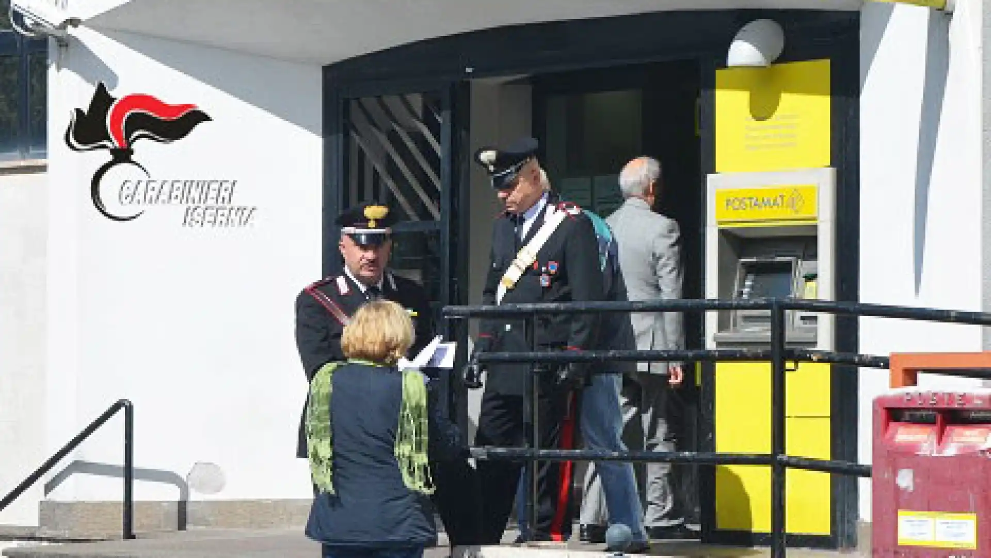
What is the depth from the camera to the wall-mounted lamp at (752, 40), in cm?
1670.2
